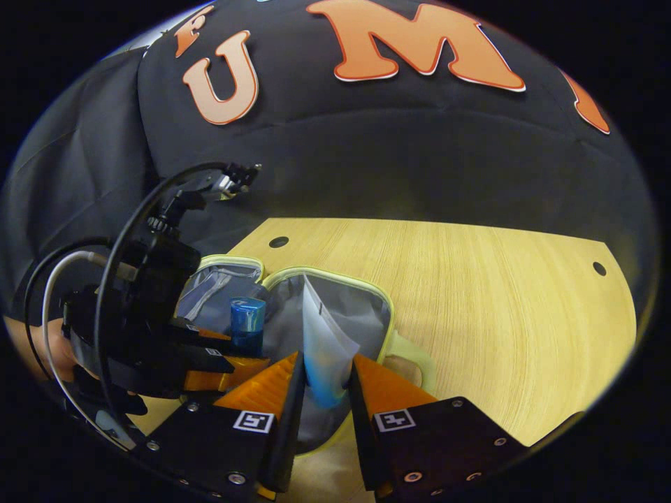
Between pixel (x=354, y=367) and pixel (x=410, y=227), which is at greater depth? pixel (x=410, y=227)
Could you tell me how far apart pixel (x=354, y=367) and pixel (x=479, y=142) really are? (in cm) roughly 45.9 cm
Estimate depth: pixel (x=384, y=105). (in cm) roughly 33.0 cm
Is pixel (x=479, y=142) nearer to the point the photo was taken from than pixel (x=479, y=235)? Answer yes or no. yes
